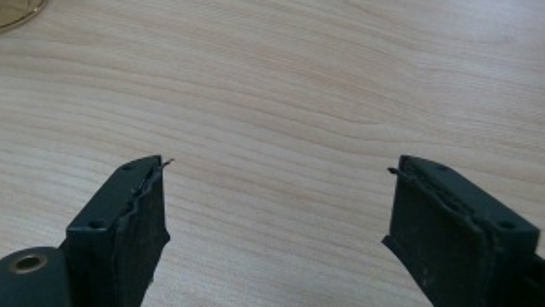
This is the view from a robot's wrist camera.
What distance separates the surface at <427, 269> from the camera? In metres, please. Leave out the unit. 0.088
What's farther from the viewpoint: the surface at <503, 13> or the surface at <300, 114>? surface at <503, 13>
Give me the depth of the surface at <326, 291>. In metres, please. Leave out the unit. 0.140
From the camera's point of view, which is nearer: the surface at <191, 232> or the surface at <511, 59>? surface at <191, 232>
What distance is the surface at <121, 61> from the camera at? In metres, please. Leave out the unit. 0.203
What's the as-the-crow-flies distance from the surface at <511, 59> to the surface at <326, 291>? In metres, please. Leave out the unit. 0.174
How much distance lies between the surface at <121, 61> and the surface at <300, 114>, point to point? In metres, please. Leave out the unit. 0.098
